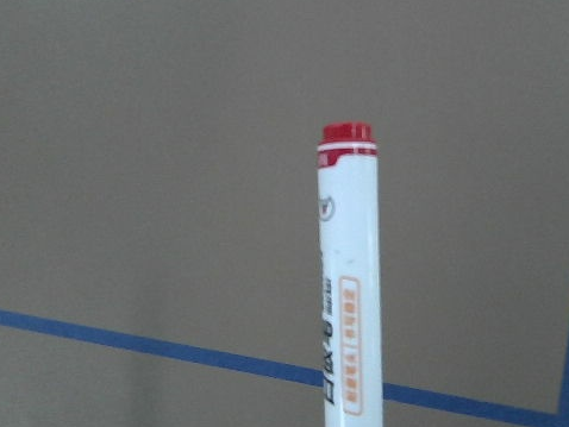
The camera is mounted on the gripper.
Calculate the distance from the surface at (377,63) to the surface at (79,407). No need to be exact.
About 29 cm
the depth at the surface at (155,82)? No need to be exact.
About 35 cm
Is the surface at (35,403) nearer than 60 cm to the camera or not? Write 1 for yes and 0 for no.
1
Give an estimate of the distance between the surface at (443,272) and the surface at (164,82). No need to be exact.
About 20 cm
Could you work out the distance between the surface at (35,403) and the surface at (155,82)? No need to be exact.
About 23 cm
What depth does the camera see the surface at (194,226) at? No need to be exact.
About 34 cm
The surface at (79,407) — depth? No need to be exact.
About 37 cm
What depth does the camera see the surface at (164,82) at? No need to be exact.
About 34 cm
